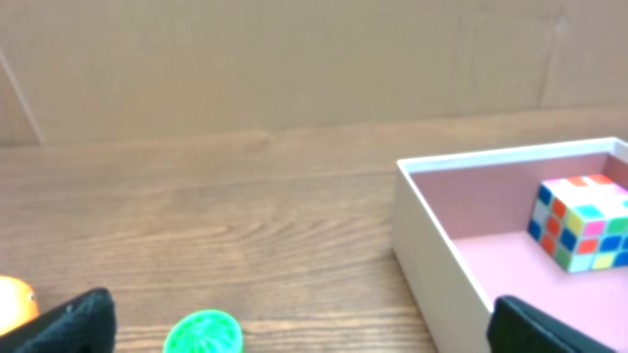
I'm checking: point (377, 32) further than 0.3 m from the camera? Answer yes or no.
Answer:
yes
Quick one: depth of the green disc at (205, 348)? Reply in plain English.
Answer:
It's about 0.245 m away.
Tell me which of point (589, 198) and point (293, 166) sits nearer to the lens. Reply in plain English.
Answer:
Going with point (589, 198).
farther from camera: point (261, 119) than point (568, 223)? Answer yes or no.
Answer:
yes
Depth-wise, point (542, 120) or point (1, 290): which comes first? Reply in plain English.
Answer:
The closer one is point (1, 290).
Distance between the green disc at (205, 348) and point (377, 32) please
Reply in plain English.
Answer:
Looks like 0.457 m.
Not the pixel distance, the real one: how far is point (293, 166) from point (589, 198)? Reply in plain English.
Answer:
approx 0.312 m
